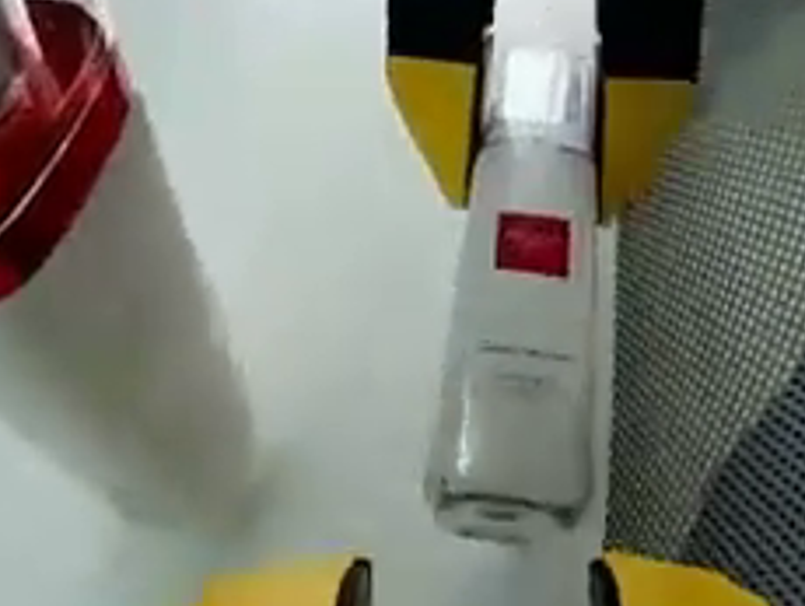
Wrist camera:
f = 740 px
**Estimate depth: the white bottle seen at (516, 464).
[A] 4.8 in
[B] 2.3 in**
[A]

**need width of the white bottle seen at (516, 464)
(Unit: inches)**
1.1 in

